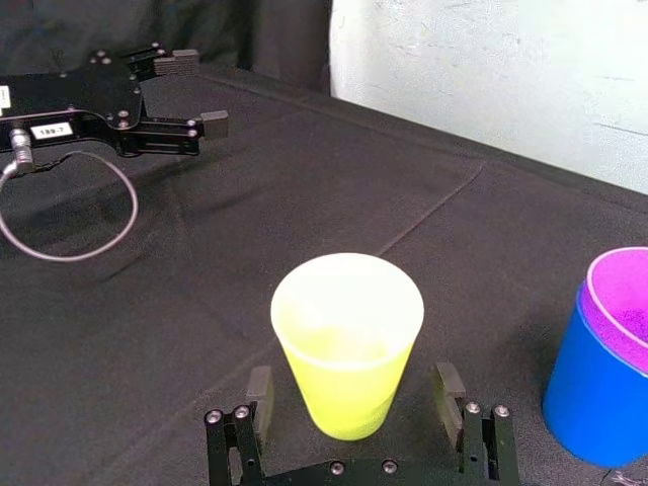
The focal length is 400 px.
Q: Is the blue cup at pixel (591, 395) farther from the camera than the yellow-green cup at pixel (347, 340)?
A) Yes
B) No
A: B) No
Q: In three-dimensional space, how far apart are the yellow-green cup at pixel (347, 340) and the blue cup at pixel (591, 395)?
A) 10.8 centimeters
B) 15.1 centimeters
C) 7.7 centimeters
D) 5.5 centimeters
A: A) 10.8 centimeters
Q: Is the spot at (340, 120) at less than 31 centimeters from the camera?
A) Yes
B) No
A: B) No
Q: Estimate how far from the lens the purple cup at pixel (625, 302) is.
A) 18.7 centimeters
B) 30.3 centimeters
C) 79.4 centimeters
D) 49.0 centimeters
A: A) 18.7 centimeters
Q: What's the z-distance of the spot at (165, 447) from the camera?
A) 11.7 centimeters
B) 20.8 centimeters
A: B) 20.8 centimeters
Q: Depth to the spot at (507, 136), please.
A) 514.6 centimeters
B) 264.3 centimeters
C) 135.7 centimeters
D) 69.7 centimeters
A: D) 69.7 centimeters
